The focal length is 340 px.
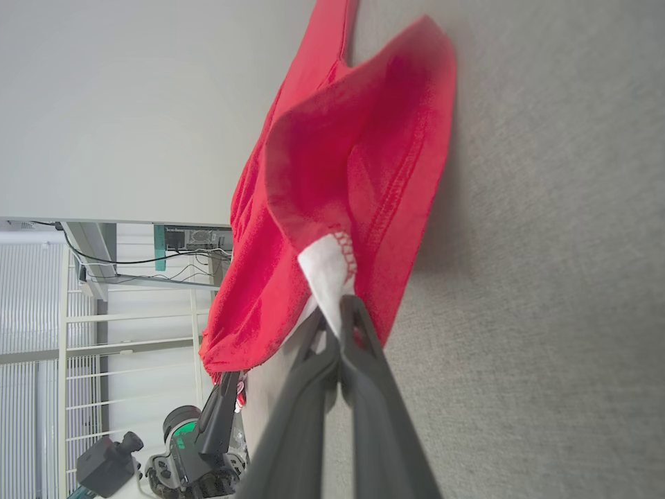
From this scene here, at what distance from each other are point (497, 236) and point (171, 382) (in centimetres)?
213.0

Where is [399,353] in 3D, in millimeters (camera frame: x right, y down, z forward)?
(34, 53, 173)

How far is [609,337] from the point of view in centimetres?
9.4

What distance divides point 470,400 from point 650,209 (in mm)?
90

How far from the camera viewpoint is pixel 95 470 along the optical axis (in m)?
0.269

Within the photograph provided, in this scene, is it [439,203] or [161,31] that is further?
[161,31]

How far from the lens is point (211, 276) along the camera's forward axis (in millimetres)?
1708

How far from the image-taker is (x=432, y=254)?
157mm

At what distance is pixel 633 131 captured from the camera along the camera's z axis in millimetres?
92

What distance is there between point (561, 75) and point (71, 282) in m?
2.249

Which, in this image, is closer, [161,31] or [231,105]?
[161,31]

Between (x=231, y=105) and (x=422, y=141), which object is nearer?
(x=422, y=141)

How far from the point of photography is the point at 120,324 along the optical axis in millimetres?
1843

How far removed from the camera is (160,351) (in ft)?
6.208

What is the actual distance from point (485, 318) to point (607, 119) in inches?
3.01

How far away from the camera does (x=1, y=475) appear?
155.5cm

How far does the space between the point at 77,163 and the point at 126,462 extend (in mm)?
679

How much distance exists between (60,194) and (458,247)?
0.933 m

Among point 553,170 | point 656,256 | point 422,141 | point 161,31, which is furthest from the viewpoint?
point 161,31

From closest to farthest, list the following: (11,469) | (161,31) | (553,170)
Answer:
(553,170) → (161,31) → (11,469)

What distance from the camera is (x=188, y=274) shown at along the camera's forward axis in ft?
5.382

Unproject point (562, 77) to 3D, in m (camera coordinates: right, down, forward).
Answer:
(0.077, -0.057, 0.111)

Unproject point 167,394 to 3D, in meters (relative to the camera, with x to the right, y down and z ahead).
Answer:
(-0.909, 0.800, 1.867)
